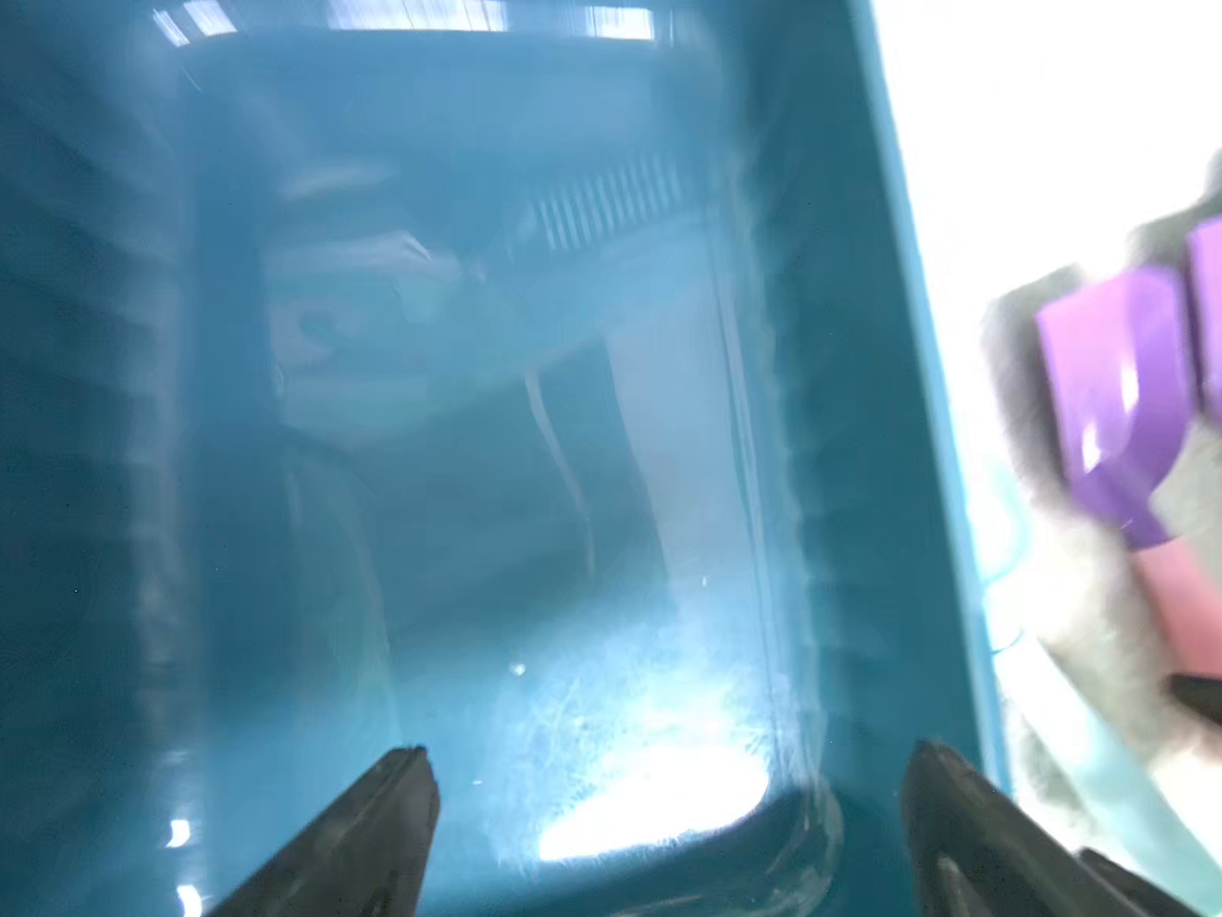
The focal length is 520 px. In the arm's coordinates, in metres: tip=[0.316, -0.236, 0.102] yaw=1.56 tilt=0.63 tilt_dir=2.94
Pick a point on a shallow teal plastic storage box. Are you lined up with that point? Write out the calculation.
Shallow teal plastic storage box: pixel (439, 416)
Spot straight below the gripper: (632, 665)
Gap right in the picture: about -0.067 m
Gap up in the picture: about 0.079 m
Picture right, in the arm's axes = (cos(yaw), sin(yaw)) = (cos(1.56), sin(1.56)) = (0.011, 1.000)
Picture up, in the arm's axes = (-sin(yaw), cos(yaw)) = (-1.000, 0.011)
Move = gap right * picture right + gap up * picture up = -0.067 * (0.011, 1.000) + 0.079 * (-1.000, 0.011) = (-0.080, -0.066) m
Target = tip + move = (0.316, -0.236) + (-0.080, -0.066) = (0.236, -0.302) m
Length of the move = sqrt((-0.080)^2 + (-0.066)^2) = 0.104 m
Lined up (within 0.02 m)? 0.104 >= 0.02, so no
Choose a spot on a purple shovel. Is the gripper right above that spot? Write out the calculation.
Purple shovel: pixel (1112, 332)
Spot straight below the gripper: (632, 665)
Gap right in the picture: about 0.194 m
Gap up in the picture: about 0.118 m
Picture right, in the arm's axes = (cos(yaw), sin(yaw)) = (cos(1.56), sin(1.56)) = (0.011, 1.000)
Picture up, in the arm's axes = (-sin(yaw), cos(yaw)) = (-1.000, 0.011)
Move = gap right * picture right + gap up * picture up = 0.194 * (0.011, 1.000) + 0.118 * (-1.000, 0.011) = (-0.116, 0.195) m
Target = tip + move = (0.316, -0.236) + (-0.116, 0.195) = (0.200, -0.041) m
Length of the move = sqrt((-0.116)^2 + 0.195^2) = 0.227 m
Lined up (within 0.02 m)? 0.227 >= 0.02, so no
